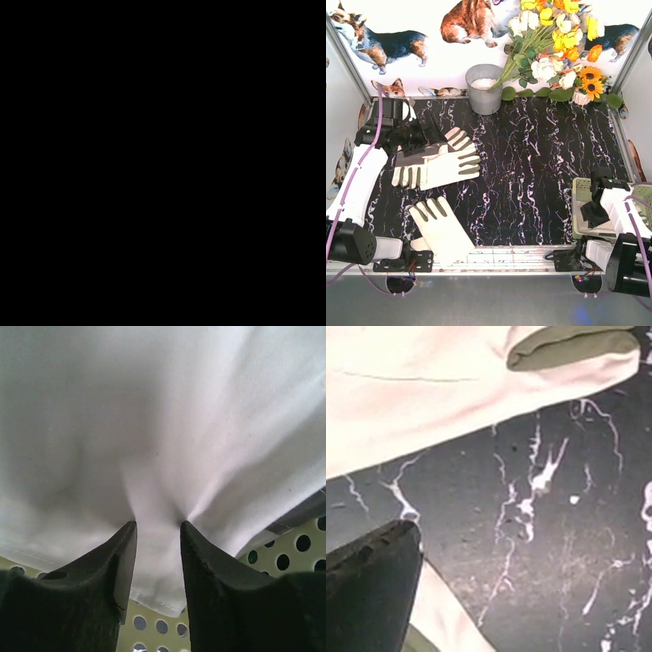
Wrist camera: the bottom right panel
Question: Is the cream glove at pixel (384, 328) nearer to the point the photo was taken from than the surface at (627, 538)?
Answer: yes

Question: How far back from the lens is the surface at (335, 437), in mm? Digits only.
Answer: 338

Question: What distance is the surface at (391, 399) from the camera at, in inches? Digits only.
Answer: 13.4

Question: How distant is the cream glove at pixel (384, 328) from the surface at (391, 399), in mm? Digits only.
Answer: 35

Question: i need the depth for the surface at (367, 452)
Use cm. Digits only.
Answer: 34.5

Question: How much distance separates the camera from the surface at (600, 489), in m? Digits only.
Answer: 0.408

